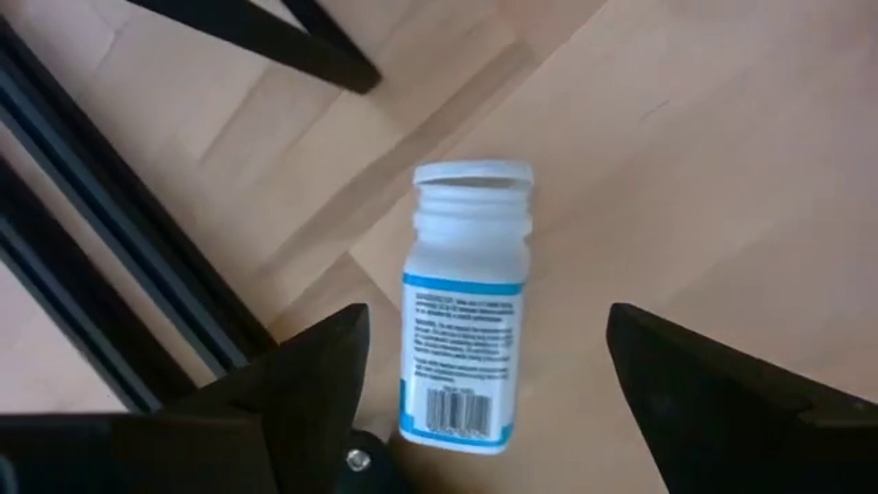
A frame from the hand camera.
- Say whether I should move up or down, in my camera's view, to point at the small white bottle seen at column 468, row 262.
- Up.
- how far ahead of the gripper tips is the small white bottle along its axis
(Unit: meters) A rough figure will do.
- 0.01 meters.
